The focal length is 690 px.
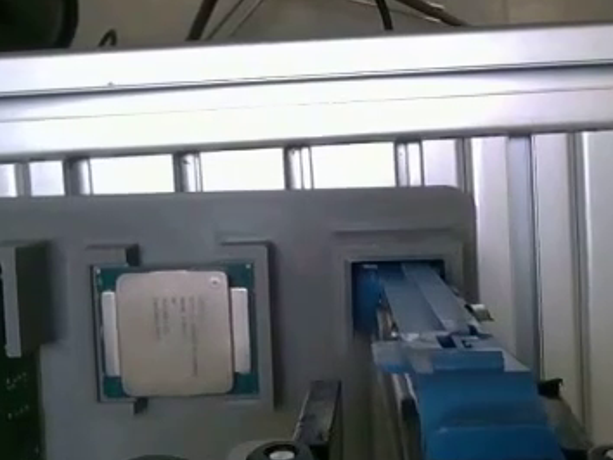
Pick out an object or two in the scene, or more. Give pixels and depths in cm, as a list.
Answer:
- green memory stick (11,415): 23.3 cm
- pale square chip (179,332): 23.0 cm

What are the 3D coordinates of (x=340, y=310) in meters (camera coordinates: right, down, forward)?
(0.011, 0.026, 0.227)

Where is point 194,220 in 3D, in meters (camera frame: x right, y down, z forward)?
(-0.038, -0.003, 0.240)

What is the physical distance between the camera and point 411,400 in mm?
120

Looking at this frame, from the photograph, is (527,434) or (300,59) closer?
(527,434)

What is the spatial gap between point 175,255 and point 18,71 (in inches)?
3.38

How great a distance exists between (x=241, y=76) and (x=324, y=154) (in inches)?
1.57

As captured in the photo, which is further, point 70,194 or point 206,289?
point 70,194

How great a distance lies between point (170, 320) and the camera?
0.754 ft

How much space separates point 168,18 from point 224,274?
0.929 metres

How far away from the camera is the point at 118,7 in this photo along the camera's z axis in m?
1.077

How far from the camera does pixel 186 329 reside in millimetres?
230

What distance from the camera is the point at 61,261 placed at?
24.1 cm

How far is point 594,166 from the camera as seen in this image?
0.772ft

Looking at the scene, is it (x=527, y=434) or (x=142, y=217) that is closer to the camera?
(x=527, y=434)

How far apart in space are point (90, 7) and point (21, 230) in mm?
937

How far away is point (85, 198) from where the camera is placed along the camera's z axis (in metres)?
0.242

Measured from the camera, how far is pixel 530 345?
0.242 metres
